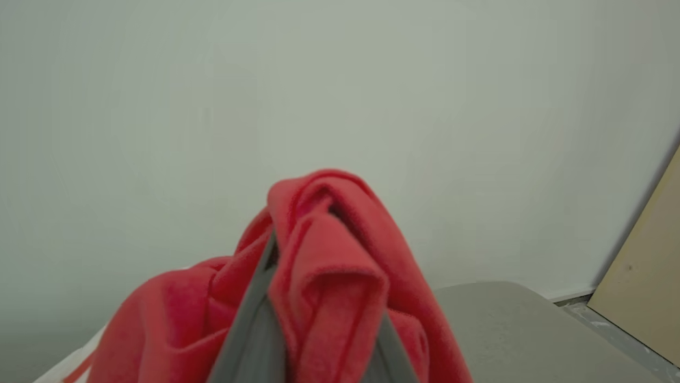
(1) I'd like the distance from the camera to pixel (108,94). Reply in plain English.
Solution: Its depth is about 0.392m.
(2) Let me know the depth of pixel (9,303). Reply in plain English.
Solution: Maybe 0.449m.
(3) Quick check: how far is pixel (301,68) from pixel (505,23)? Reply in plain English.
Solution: It comes to 0.385m.
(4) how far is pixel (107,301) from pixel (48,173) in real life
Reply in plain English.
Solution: The distance is about 0.230m.
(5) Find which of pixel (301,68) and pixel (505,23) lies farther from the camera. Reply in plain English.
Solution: Pixel (505,23), it's more distant.
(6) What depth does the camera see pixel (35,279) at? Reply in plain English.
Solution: The camera is 0.450m from pixel (35,279).
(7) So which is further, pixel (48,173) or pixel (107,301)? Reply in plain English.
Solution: Pixel (107,301) is deeper.
